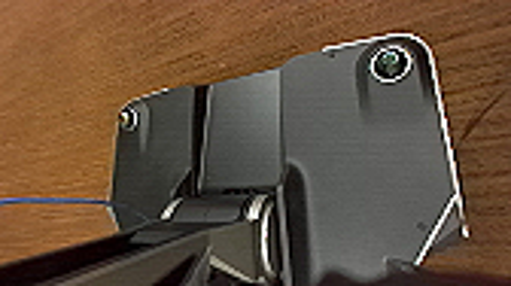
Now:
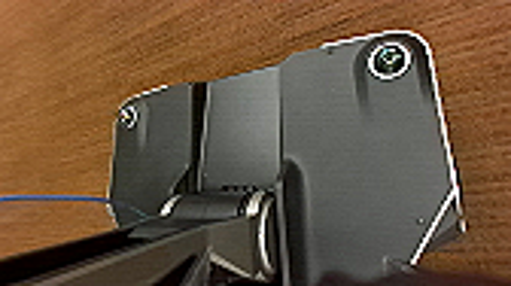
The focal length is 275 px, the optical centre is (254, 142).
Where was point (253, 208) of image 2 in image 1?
[256, 211]
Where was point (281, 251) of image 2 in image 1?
[283, 254]
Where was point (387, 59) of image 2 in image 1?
[389, 62]
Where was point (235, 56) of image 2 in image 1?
[238, 57]
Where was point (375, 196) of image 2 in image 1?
[377, 200]
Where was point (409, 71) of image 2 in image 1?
[410, 74]
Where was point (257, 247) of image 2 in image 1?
[258, 251]
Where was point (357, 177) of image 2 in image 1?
[358, 181]
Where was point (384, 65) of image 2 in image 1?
[386, 68]
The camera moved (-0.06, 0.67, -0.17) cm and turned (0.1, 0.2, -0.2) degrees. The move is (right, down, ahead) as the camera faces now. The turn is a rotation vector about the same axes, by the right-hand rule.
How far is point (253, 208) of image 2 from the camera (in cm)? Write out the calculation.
In image 1: (256, 211)
Lens distortion: small
With the camera's turn undone = (256, 211) rotated by (-0.1, -0.2, 0.2) degrees = (255, 212)
Shift in y = 212 - 208 = 4 px, too small to triangulate
Estimated depth: about 35.5 cm
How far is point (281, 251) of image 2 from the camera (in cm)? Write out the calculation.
In image 1: (283, 254)
Lens distortion: small
With the camera's turn undone = (283, 254) rotated by (-0.1, -0.2, 0.2) degrees = (282, 255)
Shift in y = 255 - 251 = 4 px, too small to triangulate
Estimated depth: about 38.5 cm
